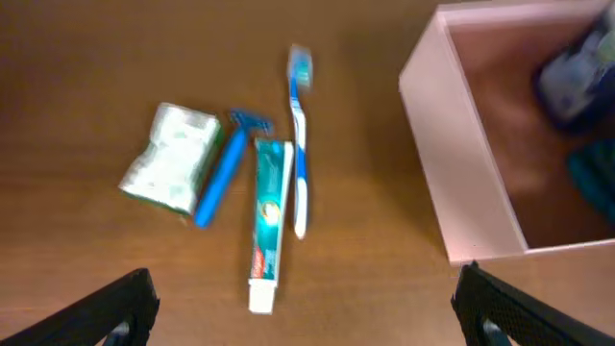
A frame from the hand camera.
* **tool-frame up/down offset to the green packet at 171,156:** 2.6cm down
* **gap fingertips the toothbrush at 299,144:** 20.3cm
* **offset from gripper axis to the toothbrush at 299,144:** 0.8cm to the left; 3.1cm down
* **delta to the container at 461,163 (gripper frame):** 11.7cm to the right; 2.5cm down; 14.5cm forward
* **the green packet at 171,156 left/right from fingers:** 11.1cm to the left
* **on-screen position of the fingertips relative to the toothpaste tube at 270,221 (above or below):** below
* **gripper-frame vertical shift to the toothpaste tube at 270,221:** 7.5cm down
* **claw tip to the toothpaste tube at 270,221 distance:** 16.2cm
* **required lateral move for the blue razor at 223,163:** left
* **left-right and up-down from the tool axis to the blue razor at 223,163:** 7.4cm to the left; 4.1cm down
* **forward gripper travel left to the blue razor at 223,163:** 17.8cm
